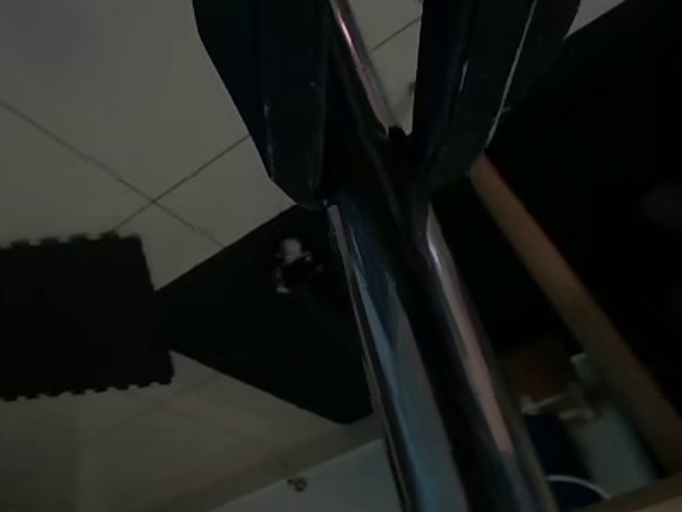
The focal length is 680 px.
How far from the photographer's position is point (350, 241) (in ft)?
0.321

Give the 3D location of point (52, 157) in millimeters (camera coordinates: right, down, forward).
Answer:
(-409, -139, 938)

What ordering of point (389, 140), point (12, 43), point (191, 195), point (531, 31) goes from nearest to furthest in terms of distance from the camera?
point (531, 31) → point (389, 140) → point (12, 43) → point (191, 195)

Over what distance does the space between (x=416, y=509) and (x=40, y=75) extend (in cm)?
89.3

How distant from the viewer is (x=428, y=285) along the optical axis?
3.51 inches

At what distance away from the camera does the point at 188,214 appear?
3.540ft

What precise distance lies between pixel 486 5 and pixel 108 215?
3.450 ft

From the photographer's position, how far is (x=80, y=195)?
1.003 m

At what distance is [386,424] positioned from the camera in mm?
90

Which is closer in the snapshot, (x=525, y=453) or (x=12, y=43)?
(x=525, y=453)

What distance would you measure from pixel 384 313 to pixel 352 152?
1.04 inches

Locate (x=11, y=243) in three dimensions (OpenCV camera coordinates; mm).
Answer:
(-527, -21, 1053)

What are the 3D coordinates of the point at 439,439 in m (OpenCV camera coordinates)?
(0.012, 0.023, 0.084)

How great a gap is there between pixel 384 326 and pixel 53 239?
3.553 feet

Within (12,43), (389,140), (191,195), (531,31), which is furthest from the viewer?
(191,195)

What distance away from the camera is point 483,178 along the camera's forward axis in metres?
0.860

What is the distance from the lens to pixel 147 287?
119.0 cm

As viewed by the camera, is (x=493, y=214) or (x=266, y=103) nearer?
(x=266, y=103)

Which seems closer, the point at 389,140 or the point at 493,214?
the point at 389,140

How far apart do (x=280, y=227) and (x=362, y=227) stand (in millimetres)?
1052

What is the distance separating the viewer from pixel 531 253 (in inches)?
32.04

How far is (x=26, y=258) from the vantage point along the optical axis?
1075 millimetres

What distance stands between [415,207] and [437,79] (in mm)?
19
